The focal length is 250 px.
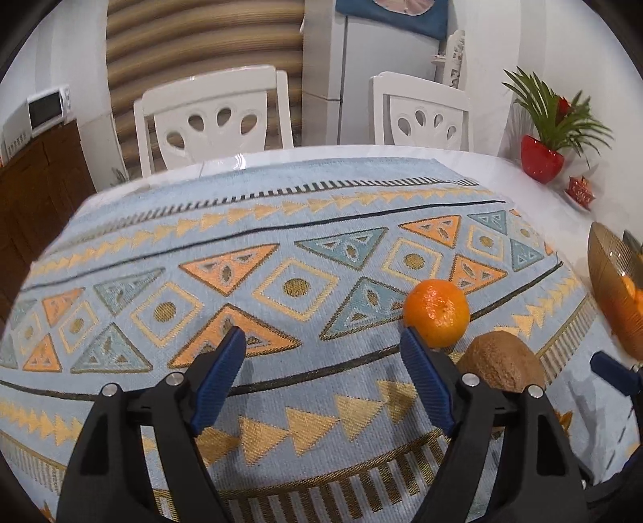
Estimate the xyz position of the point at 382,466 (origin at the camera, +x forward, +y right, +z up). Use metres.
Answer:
(0.095, 0.031, -0.104)

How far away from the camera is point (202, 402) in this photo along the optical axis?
0.064 m

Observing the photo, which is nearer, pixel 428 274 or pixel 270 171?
pixel 428 274

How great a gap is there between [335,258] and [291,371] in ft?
0.319

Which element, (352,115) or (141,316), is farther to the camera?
(352,115)

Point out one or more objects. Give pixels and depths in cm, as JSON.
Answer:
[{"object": "tangerine", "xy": [437, 313], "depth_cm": 13.2}]

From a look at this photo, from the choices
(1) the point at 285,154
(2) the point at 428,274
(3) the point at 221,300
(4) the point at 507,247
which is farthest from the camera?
(1) the point at 285,154

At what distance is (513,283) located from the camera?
0.611 ft

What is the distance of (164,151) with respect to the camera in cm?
44.2

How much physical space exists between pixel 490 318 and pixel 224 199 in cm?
29.1

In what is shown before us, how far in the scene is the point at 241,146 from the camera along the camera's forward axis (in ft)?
1.650

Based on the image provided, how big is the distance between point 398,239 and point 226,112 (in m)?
0.514

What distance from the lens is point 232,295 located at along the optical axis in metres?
0.168

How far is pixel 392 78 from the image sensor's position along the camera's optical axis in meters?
0.461

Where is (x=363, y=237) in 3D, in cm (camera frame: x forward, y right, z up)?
(21.6, 3.7, 2.5)

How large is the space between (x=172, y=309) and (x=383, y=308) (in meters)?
0.153

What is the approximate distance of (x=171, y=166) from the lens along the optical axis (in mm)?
462

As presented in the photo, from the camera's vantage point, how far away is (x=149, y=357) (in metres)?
0.128
